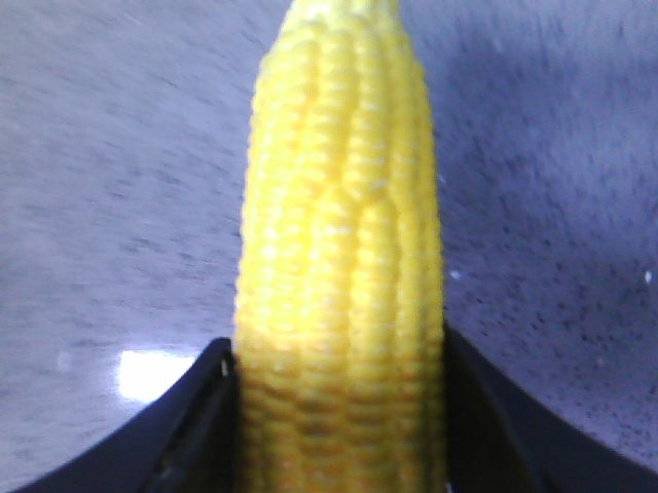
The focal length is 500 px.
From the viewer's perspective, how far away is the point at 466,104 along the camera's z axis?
0.697 feet

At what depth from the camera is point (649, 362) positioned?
0.200 meters

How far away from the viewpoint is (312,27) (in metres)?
0.102

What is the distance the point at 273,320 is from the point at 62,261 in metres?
0.181

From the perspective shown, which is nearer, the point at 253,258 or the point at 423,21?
the point at 253,258

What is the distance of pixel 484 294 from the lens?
0.209 meters

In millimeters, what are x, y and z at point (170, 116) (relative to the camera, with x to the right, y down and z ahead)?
(-70, -53, 229)

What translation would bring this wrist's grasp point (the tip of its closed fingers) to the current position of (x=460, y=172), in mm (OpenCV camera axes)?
(53, -58, 96)

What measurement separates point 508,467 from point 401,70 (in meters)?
0.073

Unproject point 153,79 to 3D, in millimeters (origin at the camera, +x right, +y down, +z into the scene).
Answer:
(-78, -70, 230)

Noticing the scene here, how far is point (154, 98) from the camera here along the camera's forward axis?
0.230 meters

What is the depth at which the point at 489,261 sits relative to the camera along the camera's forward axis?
20.9cm

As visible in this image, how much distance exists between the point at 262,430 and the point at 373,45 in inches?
2.97

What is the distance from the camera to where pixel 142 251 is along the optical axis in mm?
228

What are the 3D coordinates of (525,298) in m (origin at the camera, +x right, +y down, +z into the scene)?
(0.081, 0.026, 0.207)

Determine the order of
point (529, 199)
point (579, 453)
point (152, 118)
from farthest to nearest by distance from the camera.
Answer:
point (152, 118) → point (529, 199) → point (579, 453)

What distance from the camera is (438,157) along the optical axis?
0.213 metres

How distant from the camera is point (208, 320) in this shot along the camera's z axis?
22.3cm

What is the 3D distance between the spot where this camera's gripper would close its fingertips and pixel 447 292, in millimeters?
106

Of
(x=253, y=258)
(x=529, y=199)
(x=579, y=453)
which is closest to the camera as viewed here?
(x=579, y=453)

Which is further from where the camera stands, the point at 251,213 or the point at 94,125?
the point at 94,125

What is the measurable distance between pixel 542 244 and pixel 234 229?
0.424ft

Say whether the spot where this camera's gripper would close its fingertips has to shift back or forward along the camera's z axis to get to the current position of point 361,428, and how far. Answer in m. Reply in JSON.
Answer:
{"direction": "back", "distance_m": 0.033}

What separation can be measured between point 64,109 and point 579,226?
0.231 m

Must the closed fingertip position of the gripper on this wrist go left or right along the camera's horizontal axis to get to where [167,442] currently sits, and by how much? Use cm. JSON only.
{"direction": "left", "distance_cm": 2.5}

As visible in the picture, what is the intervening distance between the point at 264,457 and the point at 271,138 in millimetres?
58

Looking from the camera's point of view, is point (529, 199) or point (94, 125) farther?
point (94, 125)
